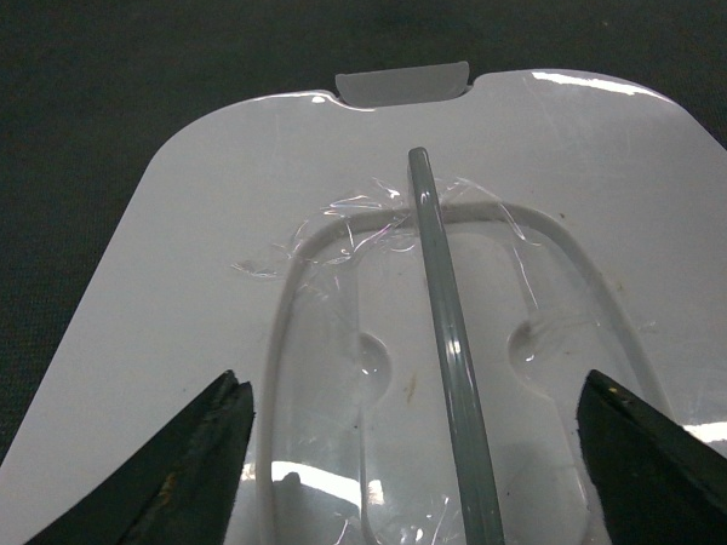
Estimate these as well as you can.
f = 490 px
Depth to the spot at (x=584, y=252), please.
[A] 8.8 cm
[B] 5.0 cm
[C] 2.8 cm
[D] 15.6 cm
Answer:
[D] 15.6 cm
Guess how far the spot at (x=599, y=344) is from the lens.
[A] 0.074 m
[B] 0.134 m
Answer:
[B] 0.134 m
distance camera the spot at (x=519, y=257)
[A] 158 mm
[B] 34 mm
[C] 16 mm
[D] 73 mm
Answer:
[A] 158 mm
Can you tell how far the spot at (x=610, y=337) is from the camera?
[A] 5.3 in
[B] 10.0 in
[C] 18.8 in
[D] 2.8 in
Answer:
[A] 5.3 in
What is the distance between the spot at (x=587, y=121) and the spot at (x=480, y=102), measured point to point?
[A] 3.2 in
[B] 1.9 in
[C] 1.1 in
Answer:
[B] 1.9 in
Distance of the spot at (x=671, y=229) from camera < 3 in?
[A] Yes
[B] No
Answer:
[B] No
